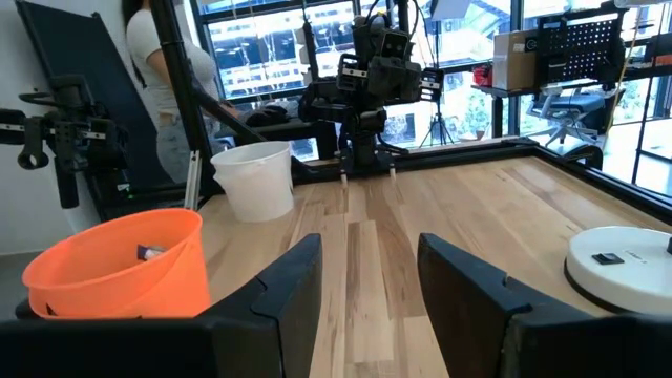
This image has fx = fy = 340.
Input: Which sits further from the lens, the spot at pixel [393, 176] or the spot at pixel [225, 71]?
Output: The spot at pixel [225, 71] is more distant.
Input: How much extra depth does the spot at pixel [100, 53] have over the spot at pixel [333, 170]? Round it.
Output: It's 205 centimetres farther away.
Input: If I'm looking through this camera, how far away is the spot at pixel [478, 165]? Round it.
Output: 73 centimetres from the camera.
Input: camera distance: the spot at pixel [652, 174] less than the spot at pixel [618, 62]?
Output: No.
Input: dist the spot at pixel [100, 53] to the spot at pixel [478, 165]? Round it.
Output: Approximately 333 centimetres.
